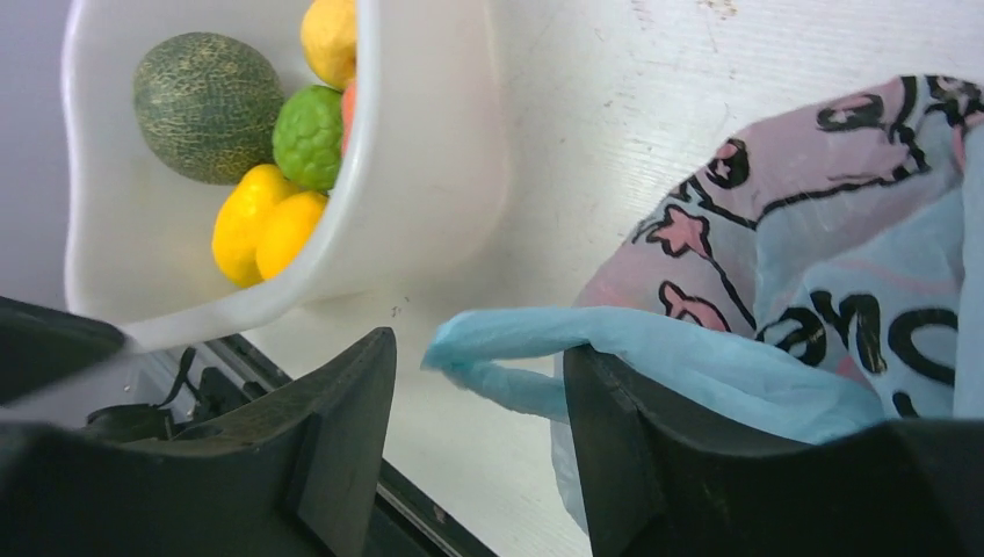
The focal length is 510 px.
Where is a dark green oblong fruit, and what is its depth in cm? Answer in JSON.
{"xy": [207, 81], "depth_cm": 36.6}
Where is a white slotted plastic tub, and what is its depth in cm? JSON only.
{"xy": [418, 196], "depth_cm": 24.6}
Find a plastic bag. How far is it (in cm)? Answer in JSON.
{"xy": [808, 248], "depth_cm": 17.2}
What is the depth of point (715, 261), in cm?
18.7
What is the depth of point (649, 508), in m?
0.073
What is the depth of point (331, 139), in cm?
34.1
